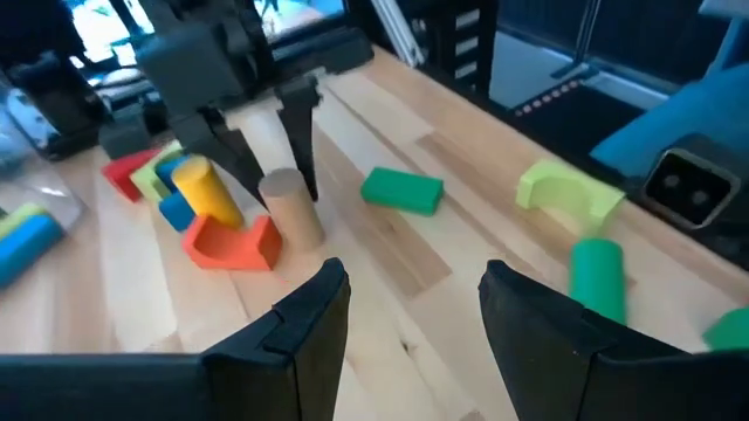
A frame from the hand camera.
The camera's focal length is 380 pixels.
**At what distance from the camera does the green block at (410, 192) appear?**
about 292 millimeters

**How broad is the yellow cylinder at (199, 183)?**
about 28 millimeters

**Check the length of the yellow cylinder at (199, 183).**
about 56 millimeters

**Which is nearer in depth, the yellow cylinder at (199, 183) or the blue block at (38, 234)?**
the yellow cylinder

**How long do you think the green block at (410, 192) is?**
about 62 millimeters

